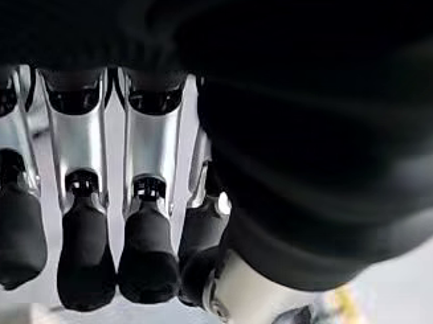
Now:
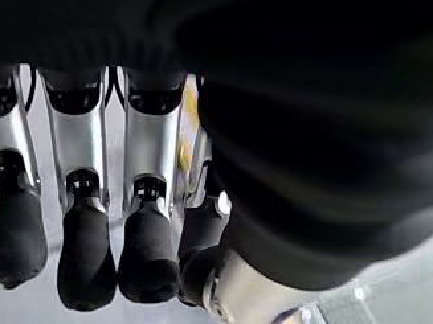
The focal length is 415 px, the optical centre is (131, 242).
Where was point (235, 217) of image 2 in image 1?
on the gripper
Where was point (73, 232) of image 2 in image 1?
on the gripper
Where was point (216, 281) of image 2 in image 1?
on the gripper
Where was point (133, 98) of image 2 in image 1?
on the gripper
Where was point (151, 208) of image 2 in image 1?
on the gripper
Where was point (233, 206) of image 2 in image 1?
on the gripper
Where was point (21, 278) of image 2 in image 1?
on the gripper
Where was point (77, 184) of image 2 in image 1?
on the gripper
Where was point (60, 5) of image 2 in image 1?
on the gripper
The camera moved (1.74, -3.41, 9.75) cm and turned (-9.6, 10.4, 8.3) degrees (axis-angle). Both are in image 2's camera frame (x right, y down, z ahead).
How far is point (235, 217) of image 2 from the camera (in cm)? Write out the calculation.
Match in image 1: it moves with the camera, so can't triangulate
Estimated depth ~ 8.4 cm
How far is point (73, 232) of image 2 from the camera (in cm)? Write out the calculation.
Match in image 1: it moves with the camera, so can't triangulate
Estimated depth ~ 13.6 cm
